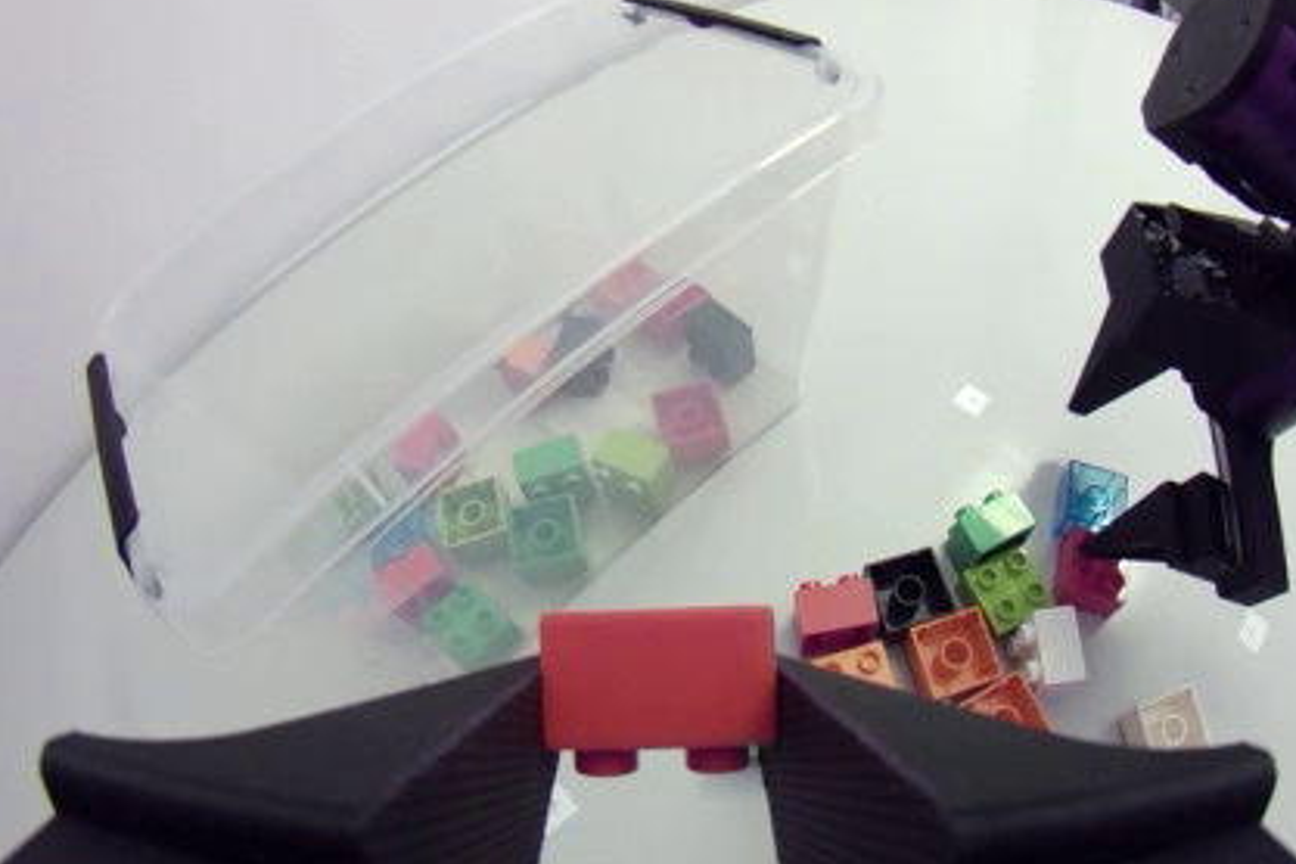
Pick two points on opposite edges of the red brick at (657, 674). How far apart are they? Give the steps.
Actual size ≈ 2.0 cm
Edge pixels: (656, 611), (659, 751)
Size in pixels = √((659 - 656)² + (751 - 611)²) = 140 px
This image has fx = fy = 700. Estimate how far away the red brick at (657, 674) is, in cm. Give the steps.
Distance = focal length · actual size / size in pixels = 700 · 2.0 / 140 = 10.0 cm
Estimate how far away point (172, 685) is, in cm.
33.3
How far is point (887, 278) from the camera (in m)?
0.39
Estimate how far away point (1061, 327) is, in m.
0.35
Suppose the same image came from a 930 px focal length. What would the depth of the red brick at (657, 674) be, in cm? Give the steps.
Distance = focal length · actual size / size in pixels = 930 · 2.0 / 140 = 13.3 cm
